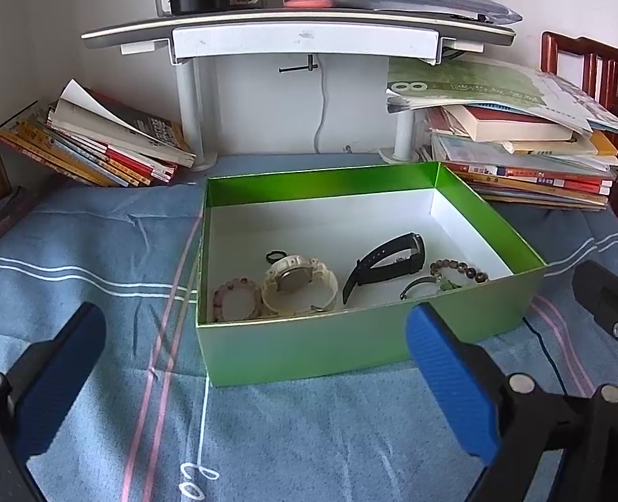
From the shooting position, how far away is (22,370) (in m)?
0.065

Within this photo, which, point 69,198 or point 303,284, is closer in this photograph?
point 303,284

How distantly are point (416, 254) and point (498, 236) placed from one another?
85 millimetres

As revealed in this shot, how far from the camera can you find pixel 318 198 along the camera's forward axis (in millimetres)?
412

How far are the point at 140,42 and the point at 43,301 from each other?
285 millimetres

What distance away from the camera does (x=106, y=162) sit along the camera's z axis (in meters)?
0.467

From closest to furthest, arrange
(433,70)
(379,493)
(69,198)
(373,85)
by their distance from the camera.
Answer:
(379,493) → (433,70) → (69,198) → (373,85)

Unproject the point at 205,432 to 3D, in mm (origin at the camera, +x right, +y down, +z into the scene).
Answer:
(-67, 129, 231)

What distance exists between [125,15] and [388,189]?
505 mm

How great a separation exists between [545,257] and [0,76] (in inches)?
33.04

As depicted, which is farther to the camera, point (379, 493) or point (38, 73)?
point (38, 73)

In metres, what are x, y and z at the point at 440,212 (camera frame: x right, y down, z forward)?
(0.162, -0.043, 0.435)

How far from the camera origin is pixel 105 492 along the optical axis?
0.178 meters

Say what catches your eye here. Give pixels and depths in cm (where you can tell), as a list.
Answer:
- pink bead bracelet (236, 300)
- thin metal bracelet (420, 285)
- black watch (387, 260): 38.6 cm
- brown bead bracelet (460, 270)
- white shelf (303, 34): 28.2 cm
- cream watch (300, 282): 33.0 cm

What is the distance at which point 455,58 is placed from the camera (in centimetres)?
47.4

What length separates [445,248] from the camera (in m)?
0.404

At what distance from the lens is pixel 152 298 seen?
0.330m

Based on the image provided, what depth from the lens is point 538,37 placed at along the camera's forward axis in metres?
0.542
